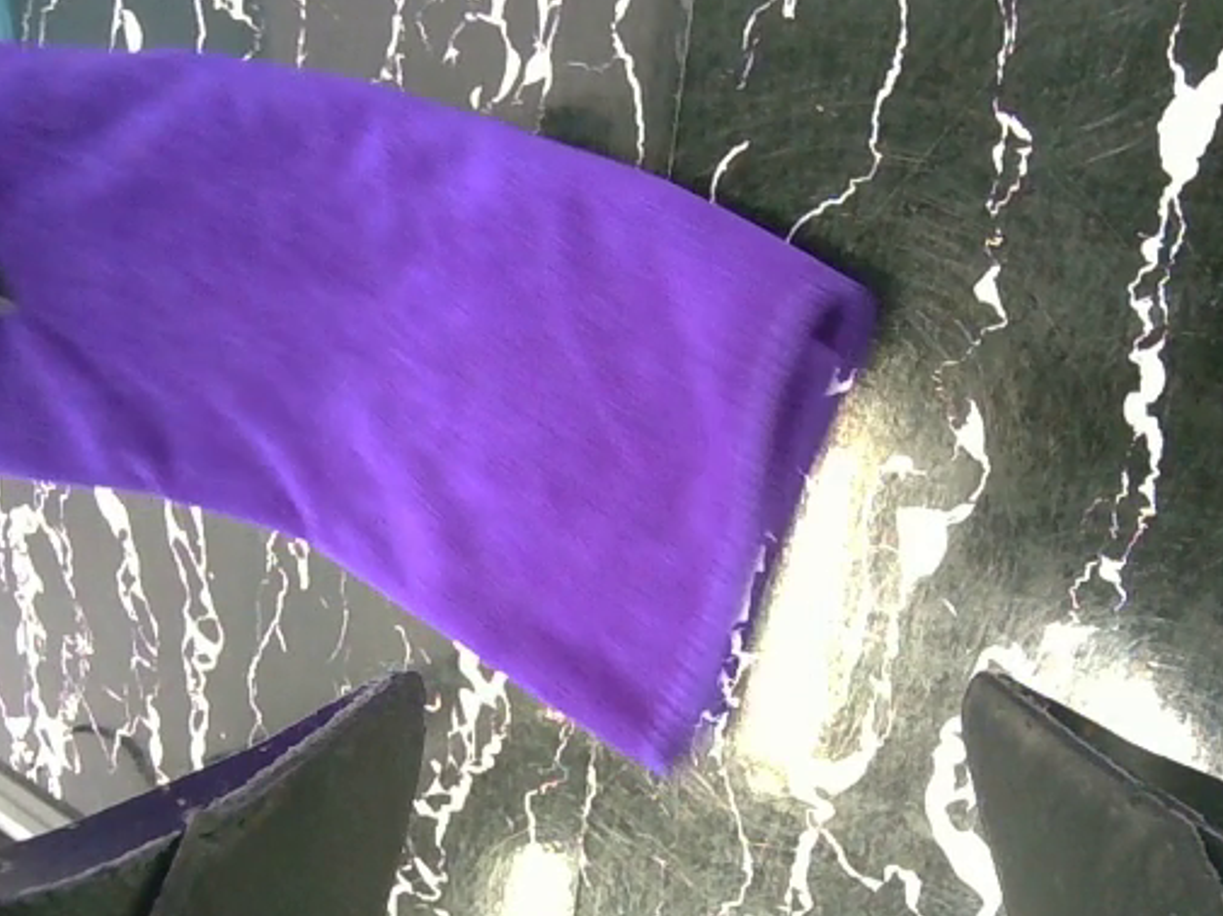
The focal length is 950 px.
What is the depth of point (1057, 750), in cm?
11.2
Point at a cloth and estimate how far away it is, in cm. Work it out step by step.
Location: (420, 338)
Opposite edges: (255, 522), (431, 105)
Span in the image = sqrt((431 - 255)^2 + (522 - 105)^2) = 453 px
Actual span: about 15.0 cm
Distance = focal length * actual span / span in the image = 950 * 15.0 / 453 = 31.5 cm
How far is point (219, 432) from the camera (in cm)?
30.9
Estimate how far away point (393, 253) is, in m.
0.280
